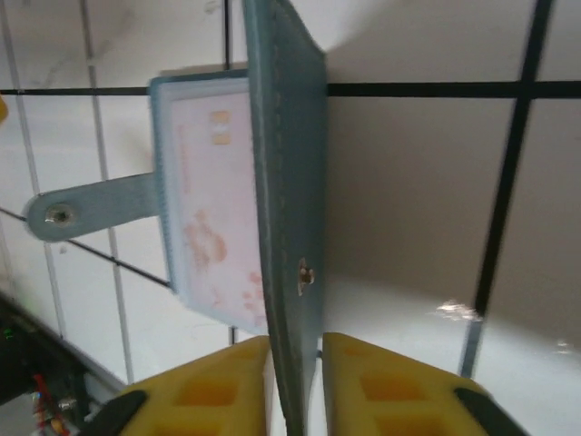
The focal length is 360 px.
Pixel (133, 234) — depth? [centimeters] Approx. 20.3 centimeters
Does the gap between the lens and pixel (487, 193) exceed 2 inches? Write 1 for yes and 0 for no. 1
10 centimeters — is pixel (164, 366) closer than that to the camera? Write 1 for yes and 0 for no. 0
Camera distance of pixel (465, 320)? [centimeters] Approx. 10.8 centimeters
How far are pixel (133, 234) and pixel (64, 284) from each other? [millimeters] Approx. 122 millimeters
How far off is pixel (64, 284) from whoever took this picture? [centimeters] Approx. 27.8 centimeters
